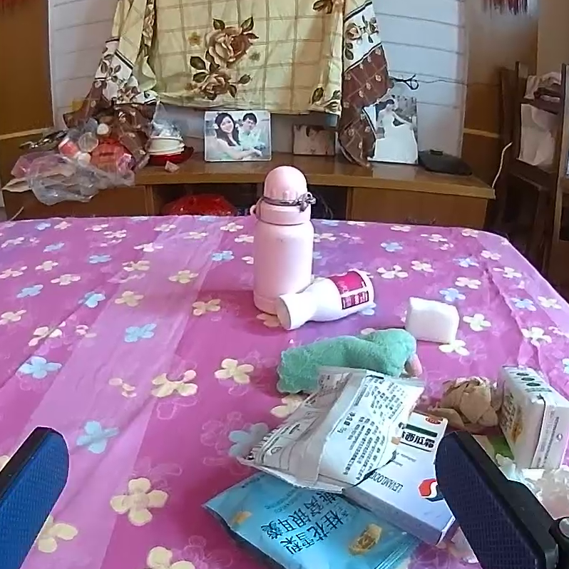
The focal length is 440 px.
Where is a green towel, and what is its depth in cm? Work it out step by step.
Pixel: (383, 352)
Endpoints: (278, 371), (416, 347)
Apparent size = √((416 - 278)² + (371 - 347)²) = 140 px
Real size ≈ 12.9 cm
Distance = focal length × real size / apparent size = 440 × 12.9 / 140 = 40.5 cm
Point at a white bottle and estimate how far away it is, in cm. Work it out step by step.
Pixel: (343, 294)
Endpoints: (319, 277), (329, 320)
Apparent size = √((329 - 319)² + (320 - 277)²) = 44 px
Real size ≈ 5.0 cm
Distance = focal length × real size / apparent size = 440 × 5.0 / 44 = 50.0 cm
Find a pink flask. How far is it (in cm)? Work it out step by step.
Pixel: (284, 233)
Endpoints: (281, 295), (283, 165)
Apparent size = √((283 - 281)² + (295 - 165)²) = 130 px
Real size ≈ 14.6 cm
Distance = focal length × real size / apparent size = 440 × 14.6 / 130 = 49.4 cm
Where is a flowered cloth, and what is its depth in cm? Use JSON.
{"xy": [224, 17], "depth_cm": 135.0}
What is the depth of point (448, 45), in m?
1.428
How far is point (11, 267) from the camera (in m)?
0.663
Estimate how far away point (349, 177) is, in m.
1.455
